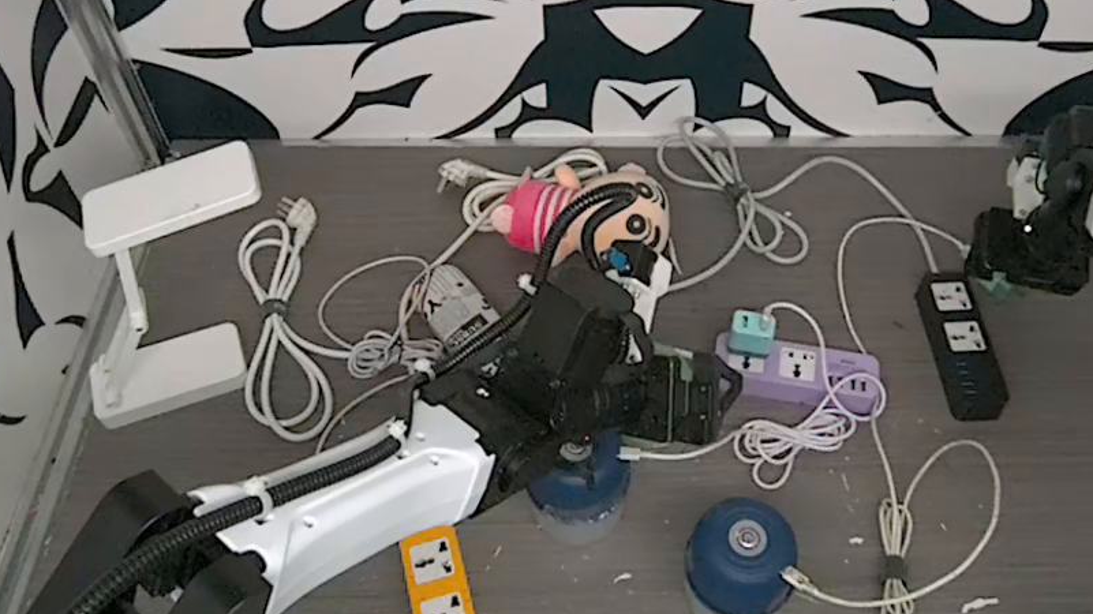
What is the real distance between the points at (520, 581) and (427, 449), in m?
0.355
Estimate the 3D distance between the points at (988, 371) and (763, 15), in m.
0.443
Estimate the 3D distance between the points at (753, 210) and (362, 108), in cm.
47.6
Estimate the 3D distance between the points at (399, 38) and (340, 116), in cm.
14.2
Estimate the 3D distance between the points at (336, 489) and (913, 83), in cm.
90.7
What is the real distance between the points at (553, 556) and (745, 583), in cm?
19.5
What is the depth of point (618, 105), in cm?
121.8
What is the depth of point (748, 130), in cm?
124.3
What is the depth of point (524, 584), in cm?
89.5
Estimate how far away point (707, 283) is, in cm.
109.3
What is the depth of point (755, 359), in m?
1.002
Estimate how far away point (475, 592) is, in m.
0.881
